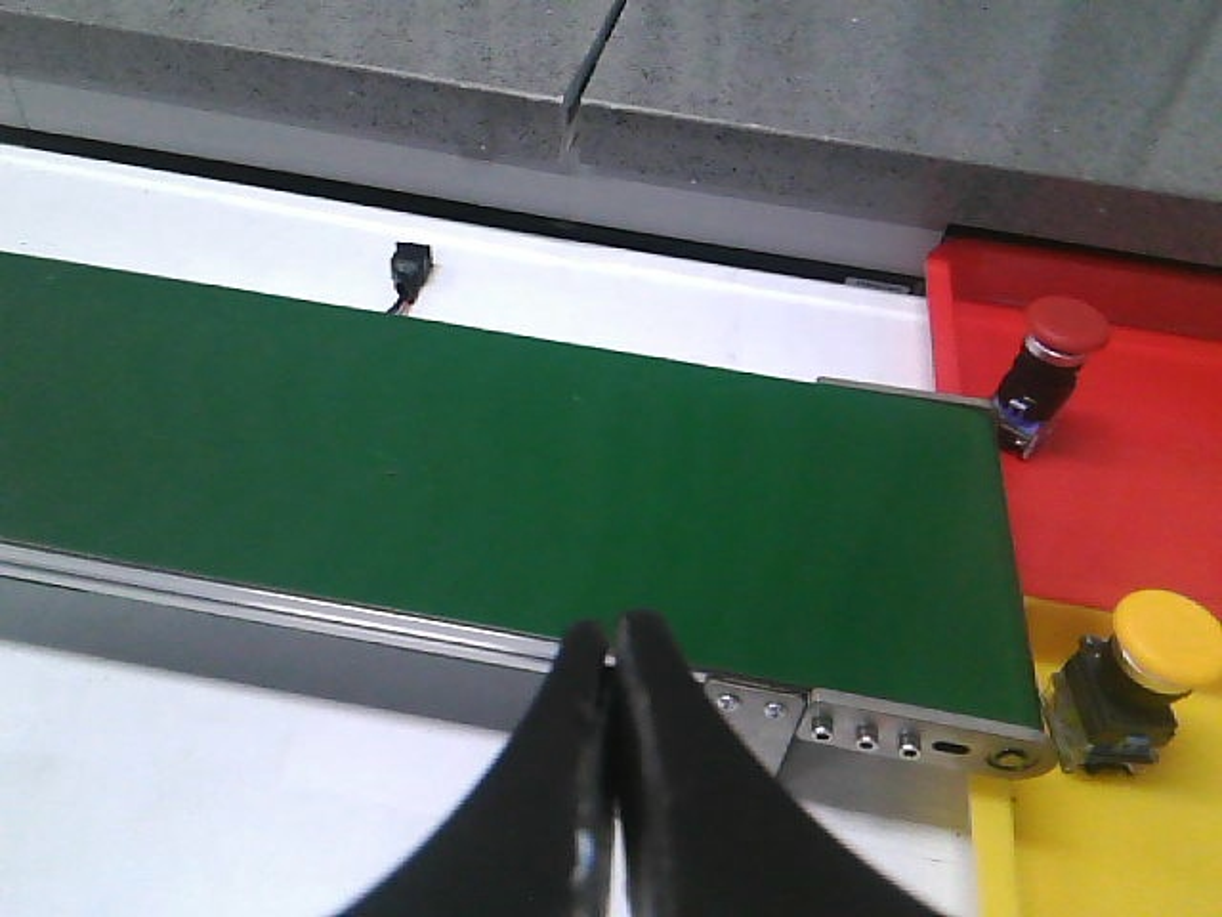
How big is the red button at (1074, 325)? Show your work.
Physical size ≈ 3.5 cm
Edge pixels: (1030, 325), (1108, 325)
Size in the image = 1108 - 1030 = 78 px
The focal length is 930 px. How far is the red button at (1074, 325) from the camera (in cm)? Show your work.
Depth = focal length · physical size / size in the image = 930 · 3.5 / 78 = 41.7 cm
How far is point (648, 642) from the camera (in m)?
0.104
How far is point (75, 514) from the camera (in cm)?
33.5
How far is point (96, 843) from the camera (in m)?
0.322
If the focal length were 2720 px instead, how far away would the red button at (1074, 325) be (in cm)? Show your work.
Depth = focal length · physical size / size in the image = 2720 · 3.5 / 78 = 122.1 cm
